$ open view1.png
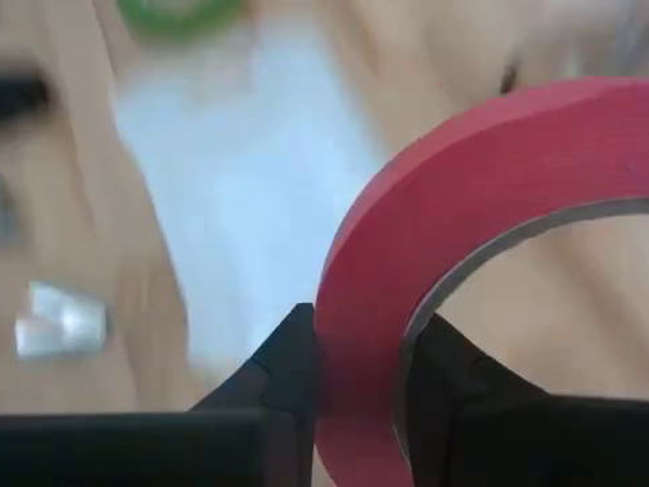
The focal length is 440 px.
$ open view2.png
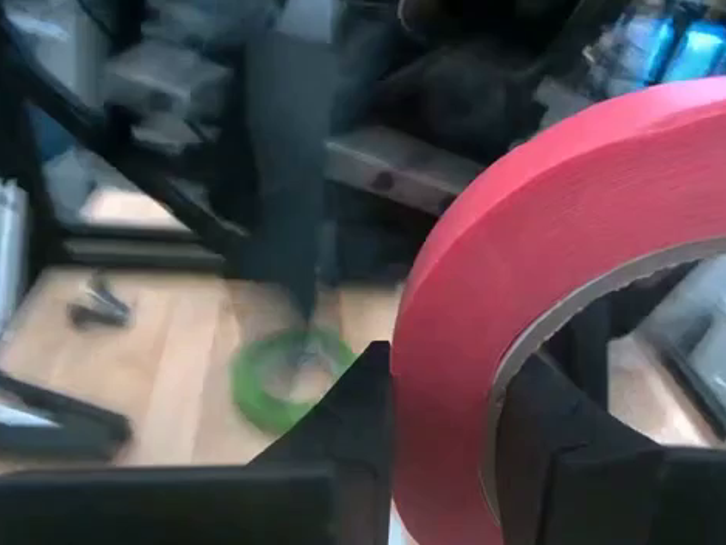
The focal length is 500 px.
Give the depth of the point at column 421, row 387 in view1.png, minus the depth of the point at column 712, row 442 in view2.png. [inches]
-17.0 inches
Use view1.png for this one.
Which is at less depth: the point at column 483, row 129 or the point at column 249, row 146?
The point at column 483, row 129
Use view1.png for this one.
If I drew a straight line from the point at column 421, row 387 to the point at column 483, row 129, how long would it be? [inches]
About 1.7 inches
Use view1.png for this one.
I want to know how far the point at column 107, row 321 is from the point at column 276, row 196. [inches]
About 6.0 inches
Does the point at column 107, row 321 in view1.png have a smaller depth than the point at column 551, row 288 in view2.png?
No
